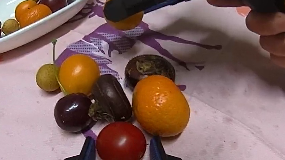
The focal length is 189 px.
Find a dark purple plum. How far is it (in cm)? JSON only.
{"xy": [73, 112], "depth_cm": 12.3}
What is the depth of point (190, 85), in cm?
16.0
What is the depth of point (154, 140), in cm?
11.1
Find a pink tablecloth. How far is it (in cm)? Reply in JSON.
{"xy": [232, 127], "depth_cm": 12.7}
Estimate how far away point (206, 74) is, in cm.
16.7
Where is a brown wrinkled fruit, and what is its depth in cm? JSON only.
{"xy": [111, 97], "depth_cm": 11.7}
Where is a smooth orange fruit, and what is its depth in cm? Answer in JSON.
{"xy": [79, 73], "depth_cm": 14.1}
